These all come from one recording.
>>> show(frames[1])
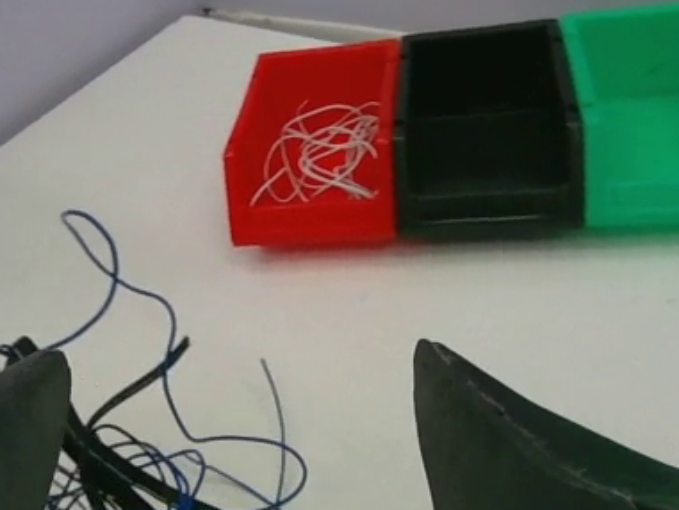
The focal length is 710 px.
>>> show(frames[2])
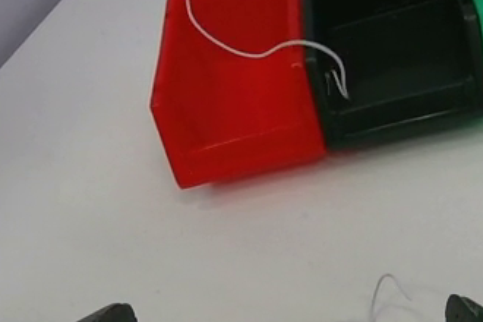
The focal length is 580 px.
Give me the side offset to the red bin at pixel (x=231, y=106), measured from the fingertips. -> 0.062 m to the left.
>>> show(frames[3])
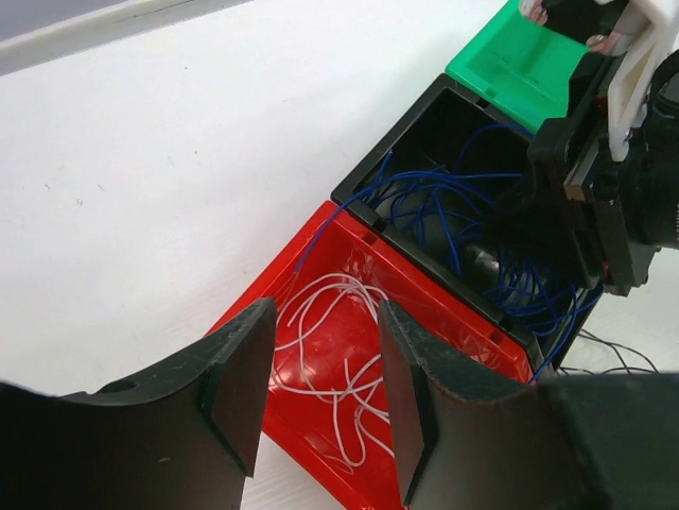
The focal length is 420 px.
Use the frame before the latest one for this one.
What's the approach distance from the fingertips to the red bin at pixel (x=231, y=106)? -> 0.342 m.
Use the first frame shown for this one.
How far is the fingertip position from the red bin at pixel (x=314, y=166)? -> 0.395 m.
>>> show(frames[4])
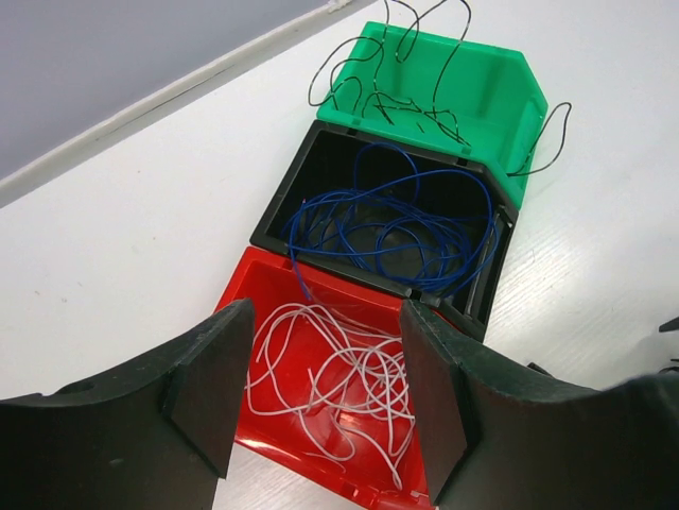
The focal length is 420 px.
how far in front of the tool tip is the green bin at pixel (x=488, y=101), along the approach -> 0.284 m.
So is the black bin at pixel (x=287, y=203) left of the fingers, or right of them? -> Left.
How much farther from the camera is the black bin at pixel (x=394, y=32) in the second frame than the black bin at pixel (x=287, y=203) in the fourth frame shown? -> 0.194 m.
